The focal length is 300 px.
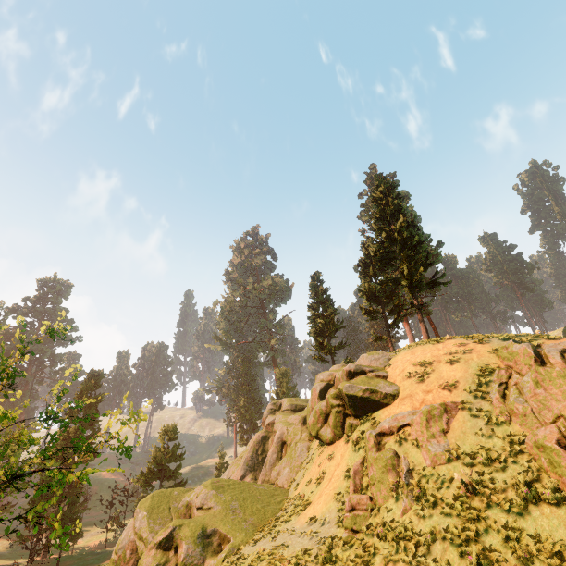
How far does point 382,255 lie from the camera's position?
2547 centimetres

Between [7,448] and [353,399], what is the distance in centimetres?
1382

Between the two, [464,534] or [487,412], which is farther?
[487,412]

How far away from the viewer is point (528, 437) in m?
9.63

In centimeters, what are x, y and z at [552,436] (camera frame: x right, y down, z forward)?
(819, 465, 878)

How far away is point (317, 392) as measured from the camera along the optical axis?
23349 millimetres

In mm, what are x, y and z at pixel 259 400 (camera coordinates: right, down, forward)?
(-5077, 26160, 65334)

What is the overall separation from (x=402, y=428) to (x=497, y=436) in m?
3.72

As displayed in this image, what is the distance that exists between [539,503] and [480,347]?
7.77 metres

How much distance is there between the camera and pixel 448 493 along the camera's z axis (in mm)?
9859

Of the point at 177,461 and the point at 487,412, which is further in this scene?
the point at 177,461

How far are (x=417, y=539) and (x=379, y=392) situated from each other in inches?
261

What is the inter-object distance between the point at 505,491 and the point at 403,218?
19.3 metres

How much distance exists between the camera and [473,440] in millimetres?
10869

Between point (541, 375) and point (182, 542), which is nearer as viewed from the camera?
point (541, 375)

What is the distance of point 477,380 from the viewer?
1271 cm

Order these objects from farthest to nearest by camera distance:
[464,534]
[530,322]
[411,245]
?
[530,322], [411,245], [464,534]

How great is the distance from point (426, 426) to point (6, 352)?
310 ft

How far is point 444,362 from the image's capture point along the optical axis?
1482 cm

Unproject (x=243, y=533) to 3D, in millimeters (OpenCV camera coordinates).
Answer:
(-2046, 13249, 15559)

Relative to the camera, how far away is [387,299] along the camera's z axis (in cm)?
3331

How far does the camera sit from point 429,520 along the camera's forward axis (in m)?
9.46

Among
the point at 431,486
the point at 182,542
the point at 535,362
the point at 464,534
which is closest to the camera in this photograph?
the point at 464,534
